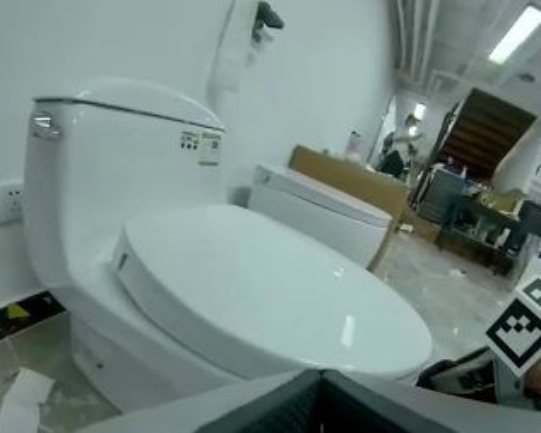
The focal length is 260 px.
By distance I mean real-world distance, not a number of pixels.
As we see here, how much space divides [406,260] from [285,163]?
151.0 centimetres

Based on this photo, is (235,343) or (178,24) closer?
(235,343)

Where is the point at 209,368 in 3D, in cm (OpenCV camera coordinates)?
(-6.7, 15.4, 24.0)

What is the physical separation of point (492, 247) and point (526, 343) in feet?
12.856

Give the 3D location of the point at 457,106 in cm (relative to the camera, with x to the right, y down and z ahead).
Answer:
(307.4, -196.6, 354.9)

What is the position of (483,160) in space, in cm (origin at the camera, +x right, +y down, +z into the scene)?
(366.6, -110.4, 358.7)

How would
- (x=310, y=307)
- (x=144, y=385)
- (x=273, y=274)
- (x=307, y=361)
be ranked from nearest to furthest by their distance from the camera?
(x=307, y=361) < (x=310, y=307) < (x=273, y=274) < (x=144, y=385)

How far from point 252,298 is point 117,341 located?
198 millimetres

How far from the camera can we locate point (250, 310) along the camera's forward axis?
0.260 meters

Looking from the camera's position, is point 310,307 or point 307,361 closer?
point 307,361

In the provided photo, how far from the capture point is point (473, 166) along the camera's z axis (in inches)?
145.34

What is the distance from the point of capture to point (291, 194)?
1.148 m

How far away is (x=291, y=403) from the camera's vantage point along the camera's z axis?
76 millimetres

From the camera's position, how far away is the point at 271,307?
275 millimetres

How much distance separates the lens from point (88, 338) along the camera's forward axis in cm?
50.1

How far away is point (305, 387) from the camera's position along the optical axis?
8.5 centimetres

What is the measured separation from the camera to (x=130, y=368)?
0.419 metres

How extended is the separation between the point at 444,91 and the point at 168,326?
5084 millimetres

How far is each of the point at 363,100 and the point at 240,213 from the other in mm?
2807

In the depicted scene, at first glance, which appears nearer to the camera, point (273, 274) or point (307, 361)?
point (307, 361)

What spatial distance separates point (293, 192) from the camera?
114.2cm

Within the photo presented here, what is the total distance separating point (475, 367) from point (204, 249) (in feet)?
1.199

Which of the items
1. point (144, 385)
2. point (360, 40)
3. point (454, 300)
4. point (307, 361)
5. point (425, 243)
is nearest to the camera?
point (307, 361)
